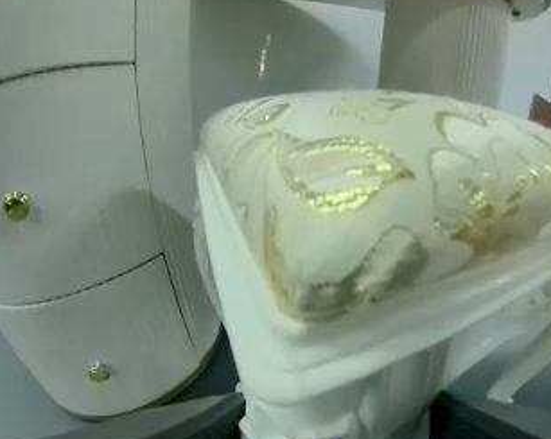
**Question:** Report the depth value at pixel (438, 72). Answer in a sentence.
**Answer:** Pixel (438, 72) sits about 44.4 centimeters away.

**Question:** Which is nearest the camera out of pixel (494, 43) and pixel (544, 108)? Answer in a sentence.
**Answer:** Pretty sure it's pixel (494, 43).

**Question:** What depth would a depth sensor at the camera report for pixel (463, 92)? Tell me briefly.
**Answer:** Approximately 43.4 centimeters.

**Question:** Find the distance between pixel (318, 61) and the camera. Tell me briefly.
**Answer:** Approximately 82.3 centimeters.

